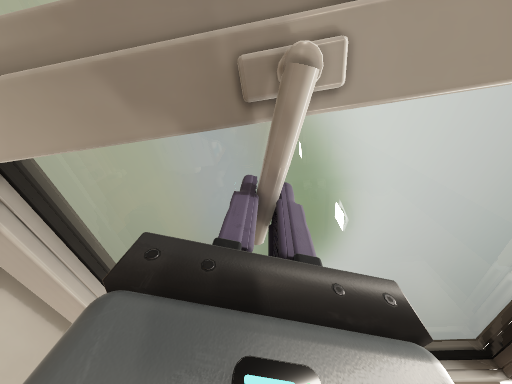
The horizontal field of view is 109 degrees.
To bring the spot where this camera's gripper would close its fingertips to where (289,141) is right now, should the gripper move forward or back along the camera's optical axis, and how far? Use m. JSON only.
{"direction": "back", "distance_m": 0.052}

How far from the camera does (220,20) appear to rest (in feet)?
0.43

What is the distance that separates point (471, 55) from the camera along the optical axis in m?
0.12

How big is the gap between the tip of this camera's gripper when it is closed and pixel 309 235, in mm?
64

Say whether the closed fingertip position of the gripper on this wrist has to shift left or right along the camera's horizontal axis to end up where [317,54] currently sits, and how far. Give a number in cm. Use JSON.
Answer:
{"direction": "right", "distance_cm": 2.2}

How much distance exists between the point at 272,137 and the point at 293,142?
12mm

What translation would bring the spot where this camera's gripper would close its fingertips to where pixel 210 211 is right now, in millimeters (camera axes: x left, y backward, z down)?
(83, -151, 31)

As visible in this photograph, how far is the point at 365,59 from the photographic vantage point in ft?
0.40

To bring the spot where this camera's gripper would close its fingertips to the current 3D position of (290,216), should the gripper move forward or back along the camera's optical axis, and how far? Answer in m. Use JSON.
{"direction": "back", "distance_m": 0.046}

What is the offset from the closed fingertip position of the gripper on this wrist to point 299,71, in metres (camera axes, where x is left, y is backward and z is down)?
(-0.013, 0.068, -0.057)

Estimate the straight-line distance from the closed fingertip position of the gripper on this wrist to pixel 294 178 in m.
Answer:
0.13

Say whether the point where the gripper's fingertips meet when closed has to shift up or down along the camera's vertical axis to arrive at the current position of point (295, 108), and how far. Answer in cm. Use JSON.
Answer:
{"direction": "up", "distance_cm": 4.3}

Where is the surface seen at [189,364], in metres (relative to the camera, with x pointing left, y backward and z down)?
(0.014, -0.038, 0.035)

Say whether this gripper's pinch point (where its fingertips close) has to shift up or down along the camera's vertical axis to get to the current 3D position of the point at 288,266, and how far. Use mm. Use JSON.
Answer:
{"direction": "down", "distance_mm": 25}

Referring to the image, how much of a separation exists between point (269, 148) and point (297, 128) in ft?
0.06

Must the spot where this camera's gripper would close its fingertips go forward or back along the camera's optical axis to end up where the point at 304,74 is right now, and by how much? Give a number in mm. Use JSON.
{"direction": "back", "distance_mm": 68}

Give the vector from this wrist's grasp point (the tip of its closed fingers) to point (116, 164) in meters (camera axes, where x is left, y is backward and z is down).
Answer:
(0.210, -0.114, -0.041)

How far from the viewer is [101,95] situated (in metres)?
0.14

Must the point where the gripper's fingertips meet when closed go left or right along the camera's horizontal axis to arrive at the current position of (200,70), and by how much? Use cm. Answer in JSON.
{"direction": "left", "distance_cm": 4.6}

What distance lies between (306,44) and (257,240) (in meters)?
0.12
